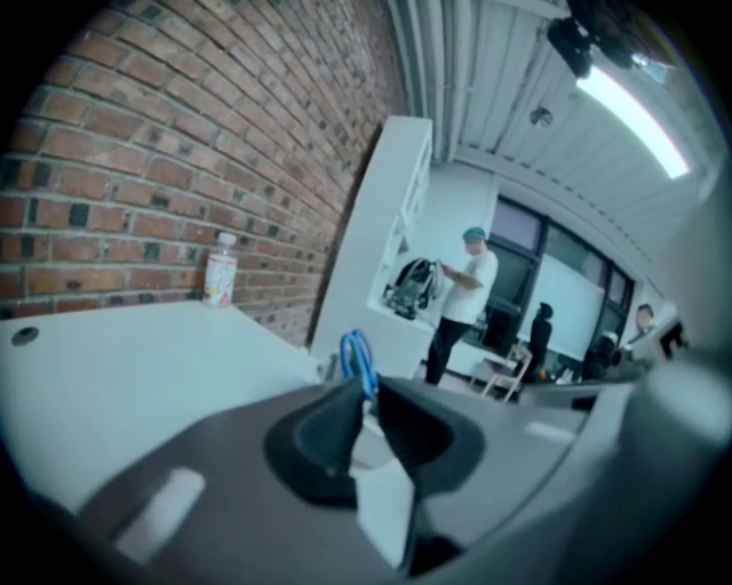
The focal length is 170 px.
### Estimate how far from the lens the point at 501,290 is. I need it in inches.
79.6 in.

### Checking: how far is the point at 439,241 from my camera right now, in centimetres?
186.8 cm.

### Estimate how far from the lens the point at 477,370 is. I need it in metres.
1.822 m.

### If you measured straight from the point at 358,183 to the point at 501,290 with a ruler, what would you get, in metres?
2.271 m.

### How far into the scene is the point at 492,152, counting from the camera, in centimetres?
157.7 cm.

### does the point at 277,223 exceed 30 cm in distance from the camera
Yes.

